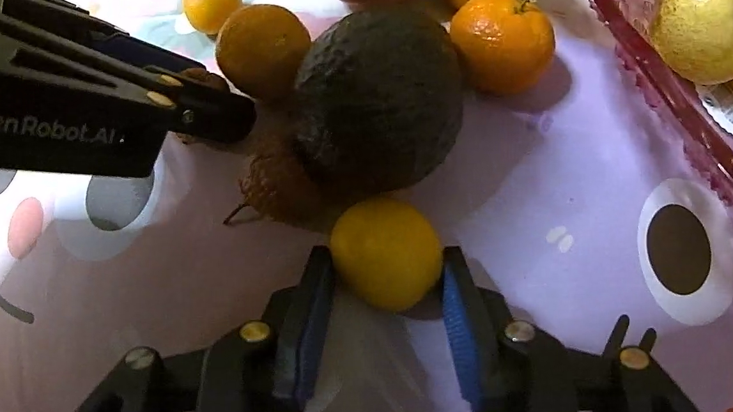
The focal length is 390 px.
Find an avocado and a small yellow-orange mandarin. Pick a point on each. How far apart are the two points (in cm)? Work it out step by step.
Avocado: pixel (384, 105), depth ≈ 10.2 cm
Small yellow-orange mandarin: pixel (388, 258), depth ≈ 10.3 cm
Difference across the image ≈ 4.1 cm
Depth difference = 10.3 - 10.2 = 0.1 cm
Straight-line distance = sqrt(difference across the image^2 + depth difference^2) = sqrt(4.1^2 + 0.1^2) = 4.1 cm
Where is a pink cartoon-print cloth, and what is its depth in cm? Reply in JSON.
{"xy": [511, 163], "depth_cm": 14.8}
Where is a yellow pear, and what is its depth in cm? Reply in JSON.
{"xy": [700, 16], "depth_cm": 12.5}
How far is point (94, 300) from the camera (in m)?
0.119
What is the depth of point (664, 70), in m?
0.081
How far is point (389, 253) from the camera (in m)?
0.104
